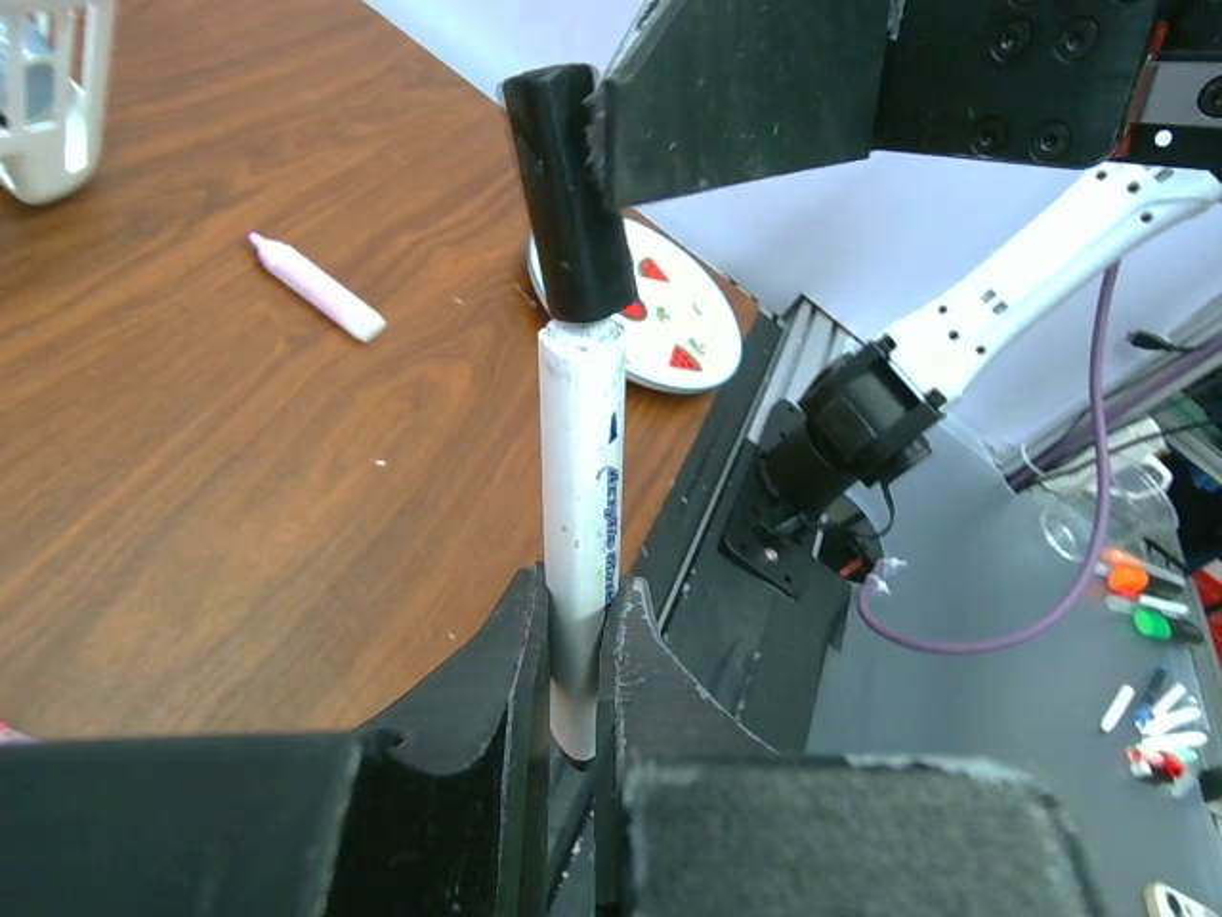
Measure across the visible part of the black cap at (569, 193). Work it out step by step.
Actual span ≈ 3.0 cm
Opposite edges: (545, 67), (595, 322)
Apparent span = √((595 - 545)² + (322 - 67)²) = 260 px
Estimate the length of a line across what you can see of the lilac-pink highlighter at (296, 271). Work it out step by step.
Actual span ≈ 10.4 cm
Opposite edges: (248, 234), (379, 336)
Apparent span = √((379 - 248)² + (336 - 234)²) = 166 px
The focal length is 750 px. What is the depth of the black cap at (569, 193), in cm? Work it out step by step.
Depth = focal length · actual span / apparent span = 750 · 3.0 / 260 = 8.7 cm
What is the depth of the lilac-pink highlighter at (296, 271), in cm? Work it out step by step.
Depth = focal length · actual span / apparent span = 750 · 10.4 / 166 = 47.0 cm
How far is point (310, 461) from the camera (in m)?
0.41
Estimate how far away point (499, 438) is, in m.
0.49
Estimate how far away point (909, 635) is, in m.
0.57
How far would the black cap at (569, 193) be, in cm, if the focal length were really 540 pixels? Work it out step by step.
Depth = focal length · actual span / apparent span = 540 · 3.0 / 260 = 6.2 cm
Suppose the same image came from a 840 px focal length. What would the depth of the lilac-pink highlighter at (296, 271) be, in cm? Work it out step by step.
Depth = focal length · actual span / apparent span = 840 · 10.4 / 166 = 52.6 cm
